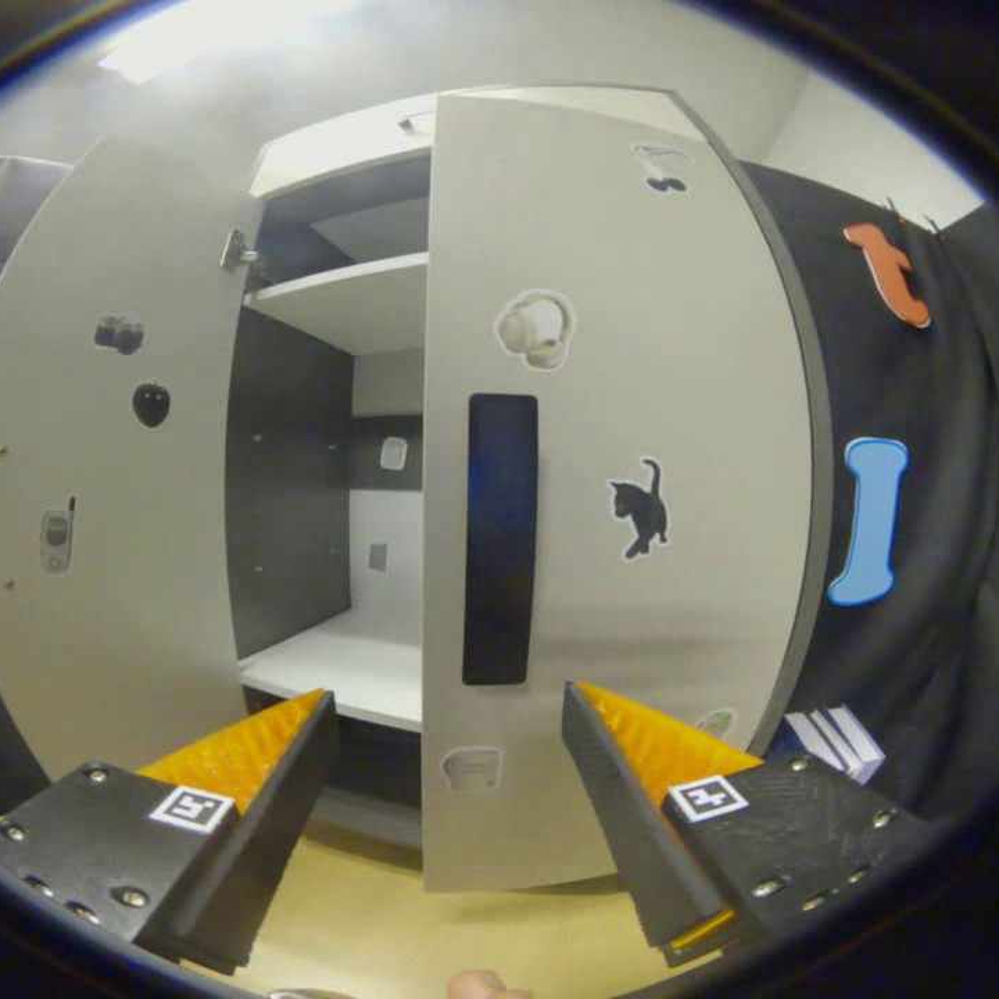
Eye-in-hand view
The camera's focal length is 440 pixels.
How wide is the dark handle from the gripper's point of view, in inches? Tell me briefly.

Around 1.5 inches across.

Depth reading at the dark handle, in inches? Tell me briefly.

9.1 inches, roughly.

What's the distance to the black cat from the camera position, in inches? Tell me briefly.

Approximately 9.0 inches.

